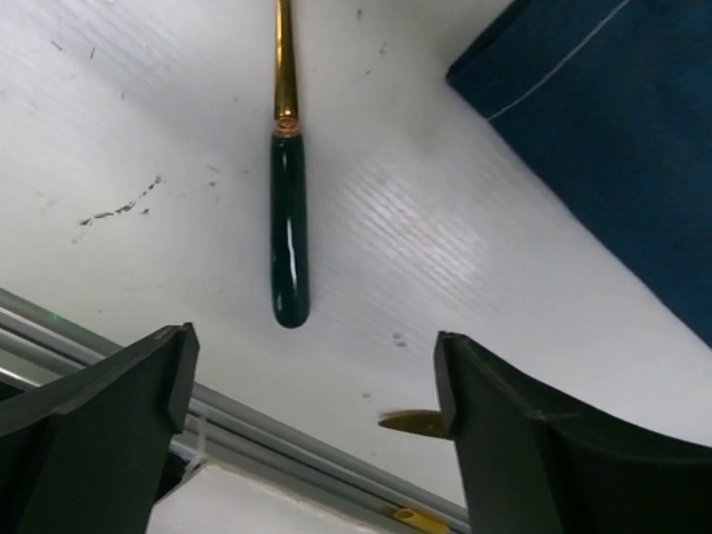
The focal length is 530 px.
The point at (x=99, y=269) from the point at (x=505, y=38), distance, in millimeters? 165
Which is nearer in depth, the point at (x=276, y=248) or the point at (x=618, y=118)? point at (x=618, y=118)
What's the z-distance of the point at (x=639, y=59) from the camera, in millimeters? 153
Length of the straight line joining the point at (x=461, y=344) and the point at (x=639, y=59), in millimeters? 97
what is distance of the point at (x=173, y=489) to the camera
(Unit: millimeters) 295
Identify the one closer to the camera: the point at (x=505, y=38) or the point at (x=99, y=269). point at (x=505, y=38)
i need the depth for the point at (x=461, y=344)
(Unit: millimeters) 135
